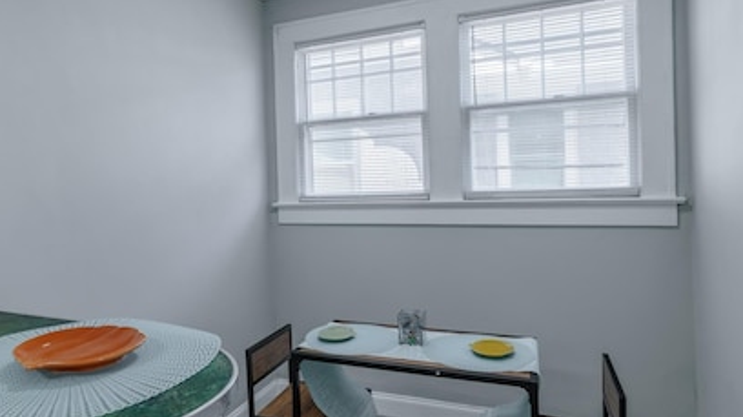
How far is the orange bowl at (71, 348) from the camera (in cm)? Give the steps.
Edge pixels: (12, 351), (143, 342)
Physical span ≈ 19.3 cm
Span in the image = √((143 − 12)² + (351 − 342)²) = 131 px
Focal length ≈ 480 px
Distance = focal length × physical span / span in the image = 480 × 19.3 / 131 = 70.7 cm
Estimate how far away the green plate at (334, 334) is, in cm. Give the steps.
Edge pixels: (318, 334), (355, 334)
Physical span ≈ 16.6 cm
Span in the image = 355 − 318 = 37 px
Distance = focal length × physical span / span in the image = 480 × 16.6 / 37 = 215.4 cm
